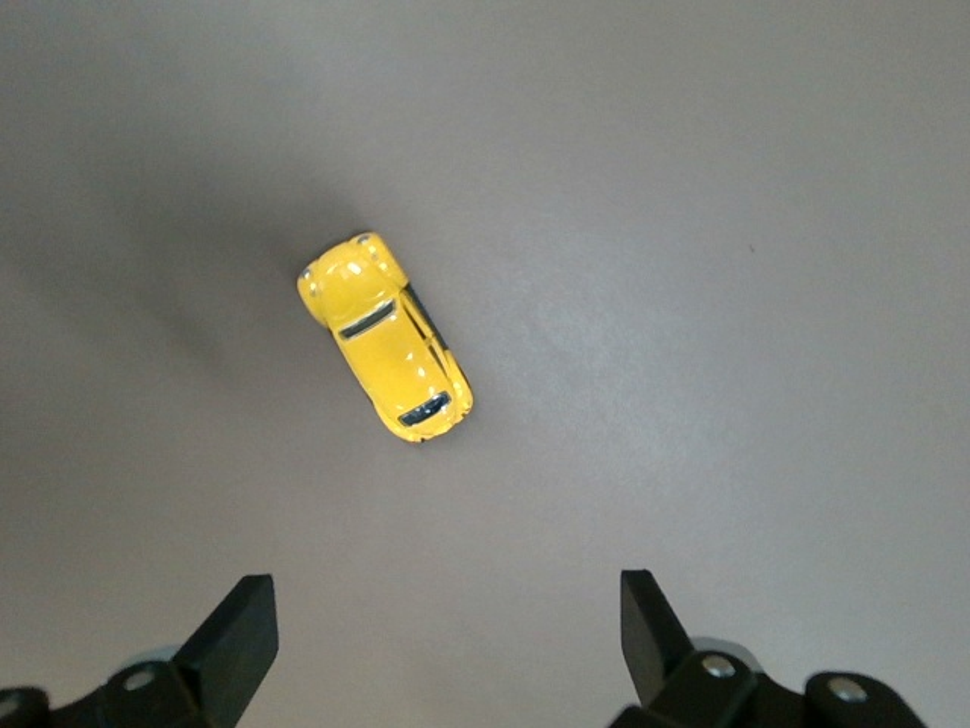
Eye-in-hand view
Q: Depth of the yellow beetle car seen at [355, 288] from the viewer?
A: Roughly 256 mm
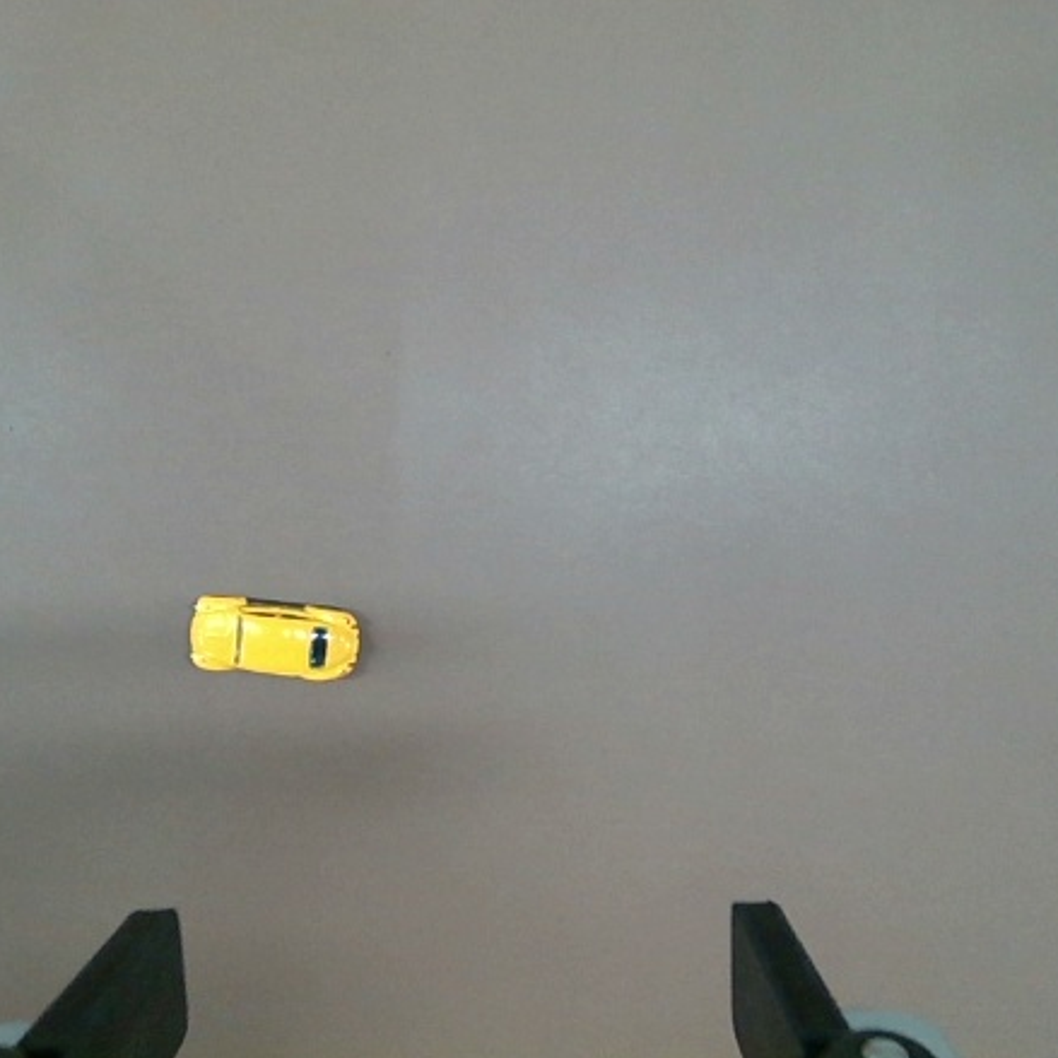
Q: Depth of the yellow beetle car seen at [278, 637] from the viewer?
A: Roughly 570 mm
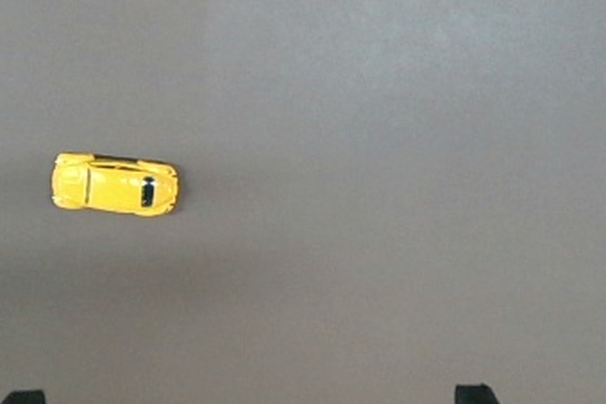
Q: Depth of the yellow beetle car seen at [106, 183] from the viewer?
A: Roughly 566 mm
